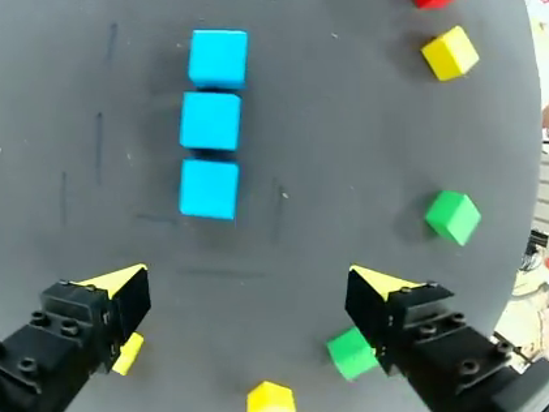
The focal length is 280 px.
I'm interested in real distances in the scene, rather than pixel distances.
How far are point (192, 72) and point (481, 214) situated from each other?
0.273 meters

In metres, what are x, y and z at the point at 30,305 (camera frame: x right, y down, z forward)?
(-0.235, 0.112, 0.179)

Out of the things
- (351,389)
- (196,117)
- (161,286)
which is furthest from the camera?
(351,389)

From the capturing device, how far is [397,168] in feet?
0.621

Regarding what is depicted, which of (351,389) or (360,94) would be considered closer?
(360,94)

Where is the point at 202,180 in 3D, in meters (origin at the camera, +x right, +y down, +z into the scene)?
(-0.039, -0.014, 0.146)

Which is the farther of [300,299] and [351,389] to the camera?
[351,389]

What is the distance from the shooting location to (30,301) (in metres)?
0.178

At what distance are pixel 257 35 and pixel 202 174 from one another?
102mm

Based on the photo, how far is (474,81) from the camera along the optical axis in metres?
0.184

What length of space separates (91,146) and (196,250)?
0.349 ft

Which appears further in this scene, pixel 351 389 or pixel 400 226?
pixel 351 389

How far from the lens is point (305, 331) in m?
0.210

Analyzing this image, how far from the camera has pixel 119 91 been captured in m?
0.155

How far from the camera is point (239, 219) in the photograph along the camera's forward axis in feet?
0.602

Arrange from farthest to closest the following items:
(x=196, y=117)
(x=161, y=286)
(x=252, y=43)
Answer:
1. (x=161, y=286)
2. (x=252, y=43)
3. (x=196, y=117)

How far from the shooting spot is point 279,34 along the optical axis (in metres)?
0.160

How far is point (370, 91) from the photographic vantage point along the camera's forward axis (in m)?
0.175

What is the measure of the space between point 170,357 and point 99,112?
8.19 inches

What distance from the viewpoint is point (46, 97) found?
14.6 centimetres

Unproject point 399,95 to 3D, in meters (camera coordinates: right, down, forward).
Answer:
(0.096, -0.079, 0.178)

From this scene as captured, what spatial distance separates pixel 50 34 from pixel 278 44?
0.190m

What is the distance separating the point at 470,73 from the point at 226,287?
27.7 cm
